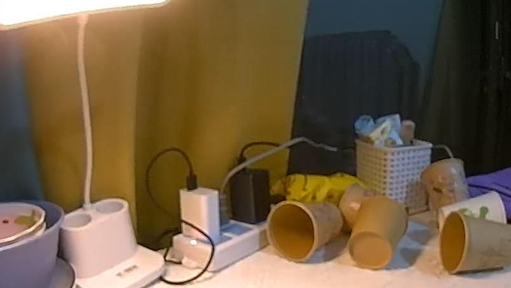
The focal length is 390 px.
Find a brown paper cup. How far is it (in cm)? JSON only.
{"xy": [301, 228], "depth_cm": 48.7}
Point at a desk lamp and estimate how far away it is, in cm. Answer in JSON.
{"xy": [106, 257], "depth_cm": 38.5}
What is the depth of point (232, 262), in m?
0.46
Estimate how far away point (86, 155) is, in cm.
35.8
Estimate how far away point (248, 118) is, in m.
0.50
